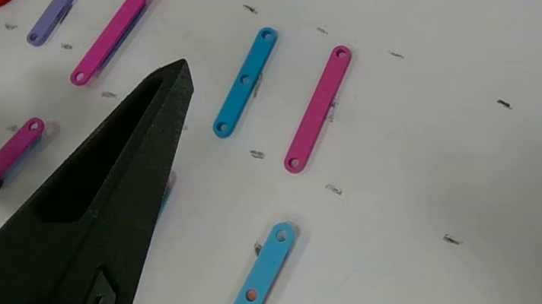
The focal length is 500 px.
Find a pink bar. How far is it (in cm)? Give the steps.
Position in the image: (301, 148)
Edge pixels: (290, 172), (345, 47)
Size in the image = √((345 - 290)² + (172 - 47)²) = 137 px
Physical size ≈ 12.8 cm
Distance = focal length · physical size / size in the image = 500 · 12.8 / 137 = 46.7 cm
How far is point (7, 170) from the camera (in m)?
0.463
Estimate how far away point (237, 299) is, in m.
0.384
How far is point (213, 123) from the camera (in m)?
0.463
